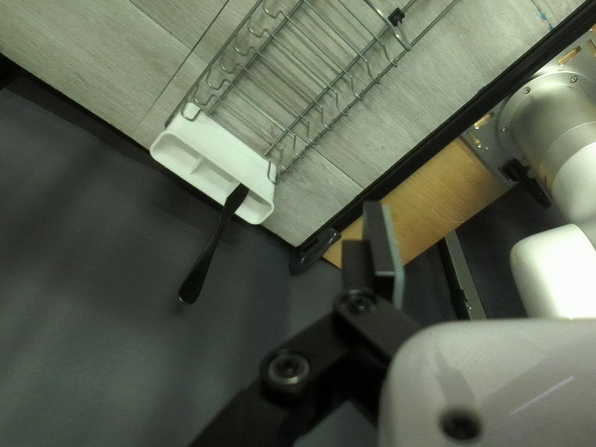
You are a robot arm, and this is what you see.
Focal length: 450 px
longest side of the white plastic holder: 15.1 cm.
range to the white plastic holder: 51.0 cm.
